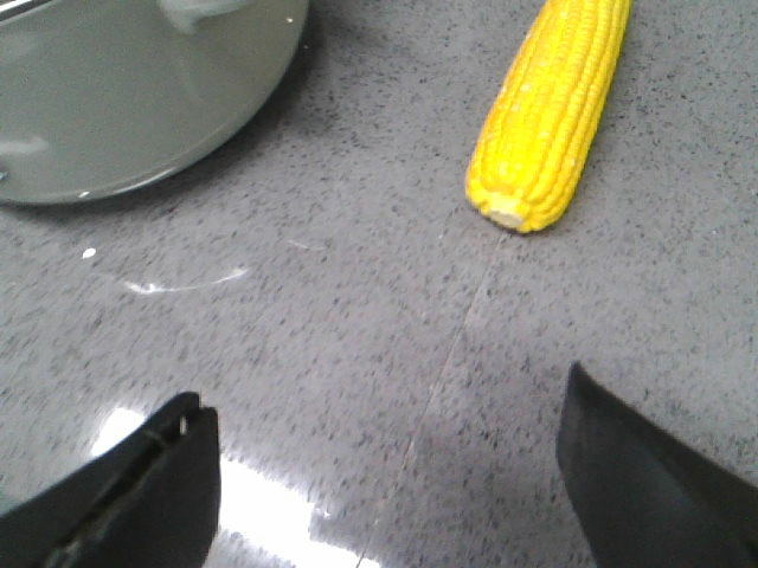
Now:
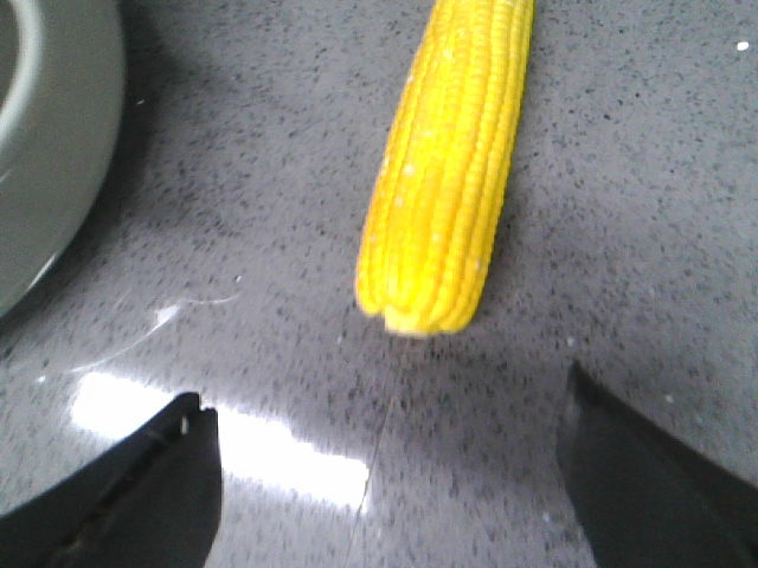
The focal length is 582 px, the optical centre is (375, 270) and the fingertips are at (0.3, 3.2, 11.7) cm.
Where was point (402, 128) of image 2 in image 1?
[521, 63]
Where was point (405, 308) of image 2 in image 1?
[511, 186]
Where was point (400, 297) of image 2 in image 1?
[509, 176]
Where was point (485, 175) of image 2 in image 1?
[585, 100]
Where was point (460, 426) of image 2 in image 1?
[537, 315]
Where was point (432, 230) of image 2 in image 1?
[540, 129]
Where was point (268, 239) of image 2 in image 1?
[392, 154]
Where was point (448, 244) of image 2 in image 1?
[552, 141]
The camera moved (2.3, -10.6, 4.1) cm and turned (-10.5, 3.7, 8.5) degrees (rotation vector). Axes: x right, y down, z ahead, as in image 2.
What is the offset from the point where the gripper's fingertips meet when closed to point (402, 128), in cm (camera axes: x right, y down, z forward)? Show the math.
In image 1: (521, 63)
Lens distortion: small
Corrected for the turn = (521, 63) rotated by (10.5, -3.7, -8.5) degrees = (450, -82)
Shift in y = -82 − 128 = -210 px
Pixels from centre = -82 − 270 = -352 px
Depth = (focal length × move down − pixels from centre × move ahead) / shift = (582 × (-10.6) − (-352) × 4.1) / (-210) = (-6169.2 − (-1443.2)) / (-210) = -4726 / (-210) = 22.5 cm
Right of the camera = (x − centre x) × depth / focal length = (402 − 375) × 22.5 / 582 = 1.0 cm
Down from the camera = (y − centre y) × depth / focal length = (128 − 270) × 22.5 / 582 = -5.5 cm
Offset = (right, down, depth) − fingertips = (1.0, -5.5, 22.5) − (0.3, 3.2, 11.7) = (0.7, -8.7, 10.8) cm
Would the fingertips close on that exact spot? no
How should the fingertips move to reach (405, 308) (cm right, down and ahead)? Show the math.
In image 1: (511, 186)
Lens distortion: small
Corrected for the turn = (511, 186) rotated by (10.5, -3.7, -8.5) degrees = (455, 58)
Shift in y = 58 − 308 = -250 px
Pixels from centre = 58 − 270 = -212 px
Depth = (focal length × move down − pixels from centre × move ahead) / shift = (582 × (-10.6) − (-212) × 4.1) / (-250) = (-6169.2 − (-869.2)) / (-250) = -5300 / (-250) = 21.2 cm
Right of the camera = (x − centre x) × depth / focal length = (405 − 375) × 21.2 / 582 = 1.1 cm
Down from the camera = (y − centre y) × depth / focal length = (308 − 270) × 21.2 / 582 = 1.4 cm
Offset = (right, down, depth) − fingertips = (1.1, 1.4, 21.2) − (0.3, 3.2, 11.7) = (0.8, -1.8, 9.5) cm
Would the fingertips close on that exact spot? no
